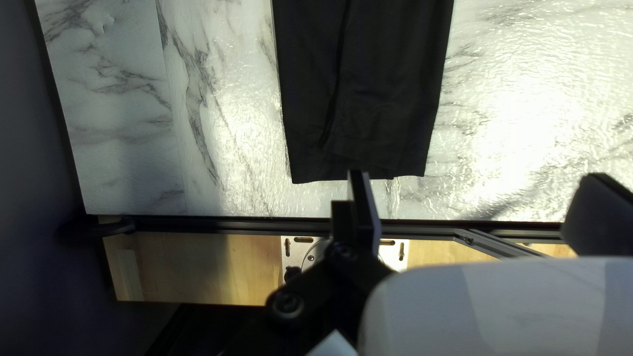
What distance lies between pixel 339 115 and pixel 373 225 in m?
0.36

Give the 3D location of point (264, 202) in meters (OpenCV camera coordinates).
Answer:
(-0.077, 0.021, 0.518)

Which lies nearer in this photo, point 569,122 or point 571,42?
point 571,42

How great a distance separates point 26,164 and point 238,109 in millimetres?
290

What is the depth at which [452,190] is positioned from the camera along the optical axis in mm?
489

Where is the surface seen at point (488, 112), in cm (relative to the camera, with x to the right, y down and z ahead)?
(21.3, -9.5, 45.1)

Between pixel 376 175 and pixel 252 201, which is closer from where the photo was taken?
pixel 376 175

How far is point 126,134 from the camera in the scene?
1.641ft

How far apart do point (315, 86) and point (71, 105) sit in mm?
335

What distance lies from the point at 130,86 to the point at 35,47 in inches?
5.19

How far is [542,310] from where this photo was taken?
0.07 m

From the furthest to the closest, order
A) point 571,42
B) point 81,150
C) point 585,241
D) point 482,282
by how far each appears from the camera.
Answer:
point 81,150 > point 571,42 > point 585,241 > point 482,282

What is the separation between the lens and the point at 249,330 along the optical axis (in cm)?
9.4

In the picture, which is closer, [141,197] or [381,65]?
[381,65]

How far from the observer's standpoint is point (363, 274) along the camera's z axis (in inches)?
3.94

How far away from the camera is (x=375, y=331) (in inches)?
2.89

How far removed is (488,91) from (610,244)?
14.24 inches

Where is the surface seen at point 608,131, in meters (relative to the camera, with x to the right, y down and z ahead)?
(0.359, -0.070, 0.447)

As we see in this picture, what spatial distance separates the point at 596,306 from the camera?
7.2 cm

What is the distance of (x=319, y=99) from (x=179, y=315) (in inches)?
27.33

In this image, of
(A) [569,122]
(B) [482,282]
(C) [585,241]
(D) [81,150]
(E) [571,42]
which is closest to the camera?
(B) [482,282]

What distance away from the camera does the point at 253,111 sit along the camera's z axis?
18.73 inches

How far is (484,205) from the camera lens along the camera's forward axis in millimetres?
492
